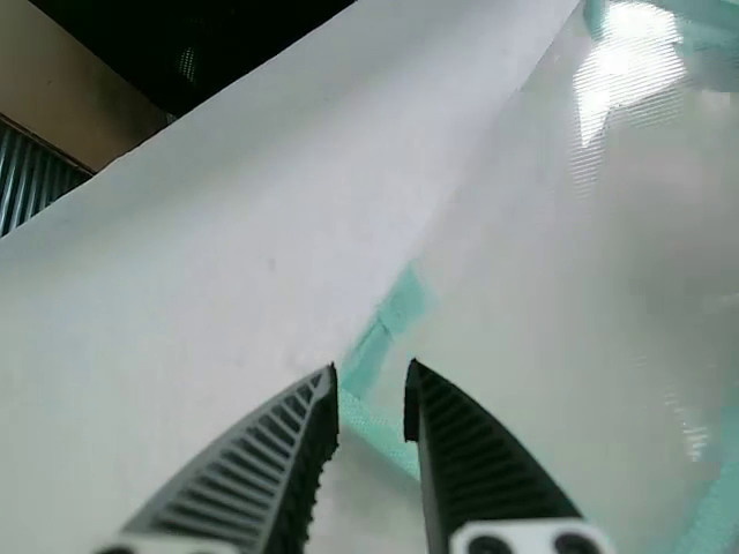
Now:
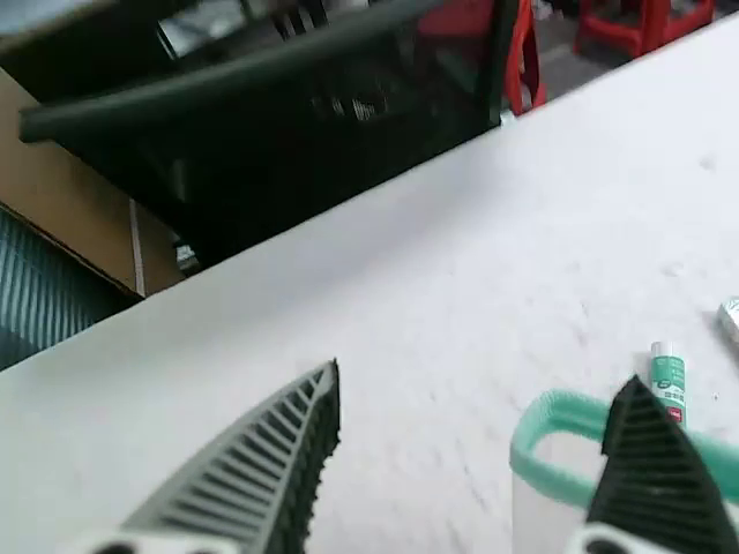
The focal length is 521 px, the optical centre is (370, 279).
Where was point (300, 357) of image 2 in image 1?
[277, 183]
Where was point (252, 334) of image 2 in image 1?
[216, 165]
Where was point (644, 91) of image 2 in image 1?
out of view
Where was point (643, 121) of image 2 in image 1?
out of view
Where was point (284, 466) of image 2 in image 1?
on the gripper
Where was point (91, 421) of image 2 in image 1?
[24, 295]
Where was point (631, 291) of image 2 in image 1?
out of view
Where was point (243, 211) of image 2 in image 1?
[224, 33]
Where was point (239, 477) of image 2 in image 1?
on the gripper
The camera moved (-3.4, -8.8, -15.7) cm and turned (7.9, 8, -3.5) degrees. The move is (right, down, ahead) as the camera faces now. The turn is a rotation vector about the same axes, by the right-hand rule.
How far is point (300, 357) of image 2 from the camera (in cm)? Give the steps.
Match in image 1: (277, 183)
Lens distortion: small
With the camera's turn undone = (277, 183) rotated by (-7.9, -8, 3.5) degrees = (206, 246)
Parallax in y = 246 − 357 = -111 px
Pixels from centre = 246 − 279 = -33 px
Depth = (focal length × move down − pixels from centre × move ahead) ÷ parallax = (521 × (-8.8) − (-33) × (-15.7)) ÷ (-111) = (-4584.8 − 518.1) ÷ (-111) = -5102.9 ÷ (-111) = 46.0 cm
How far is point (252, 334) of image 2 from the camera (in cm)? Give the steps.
Match in image 1: (216, 165)
Lens distortion: small
With the camera's turn undone = (216, 165) rotated by (-7.9, -8, 3.5) degrees = (143, 223)
Parallax in y = 223 − 334 = -111 px
Pixels from centre = 223 − 279 = -56 px
Depth = (focal length × move down − pixels from centre × move ahead) ÷ parallax = (521 × (-8.8) − (-56) × (-15.7)) ÷ (-111) = (-4584.8 − 879.2) ÷ (-111) = -5464 ÷ (-111) = 49.2 cm
